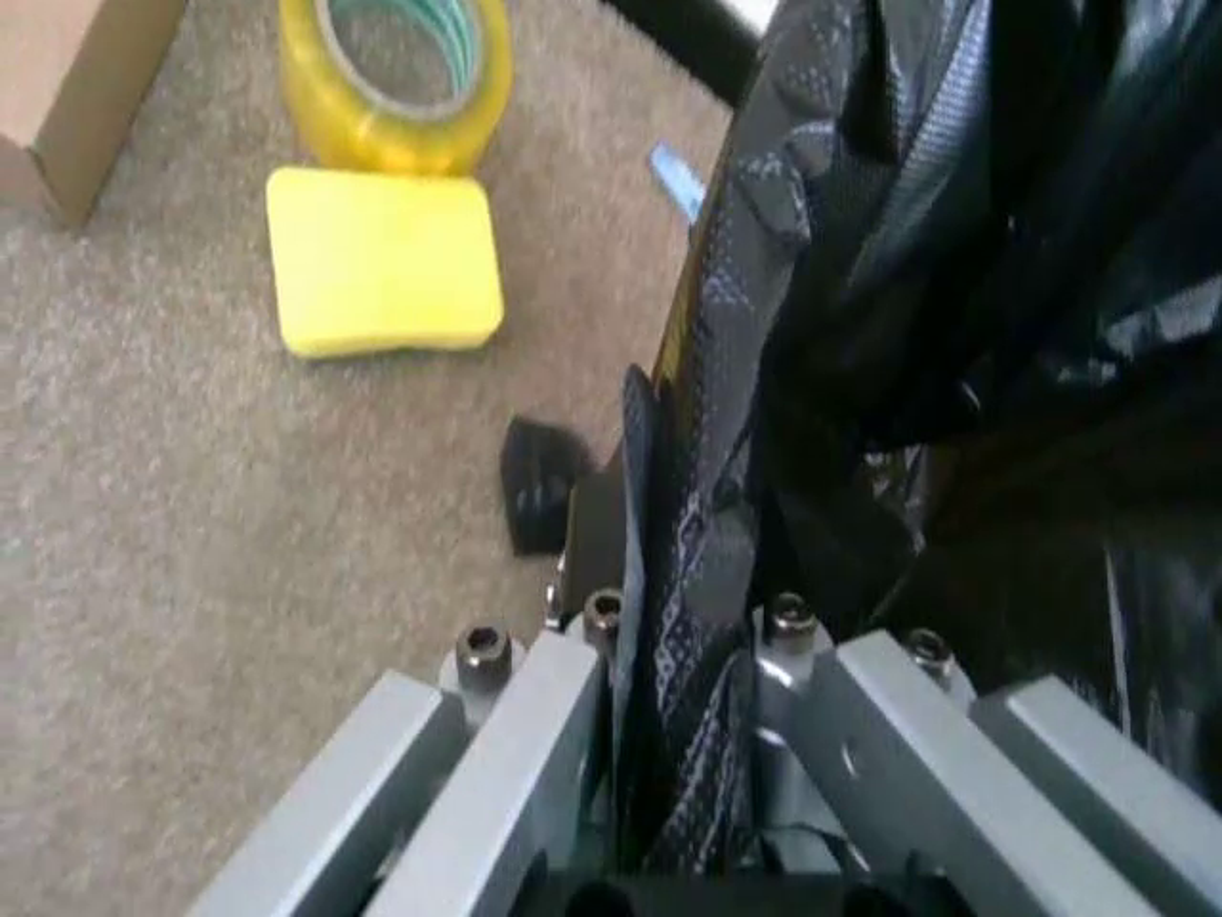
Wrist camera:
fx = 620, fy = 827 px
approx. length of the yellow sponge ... 0.11 meters
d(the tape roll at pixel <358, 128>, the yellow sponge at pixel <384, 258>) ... 0.05 meters
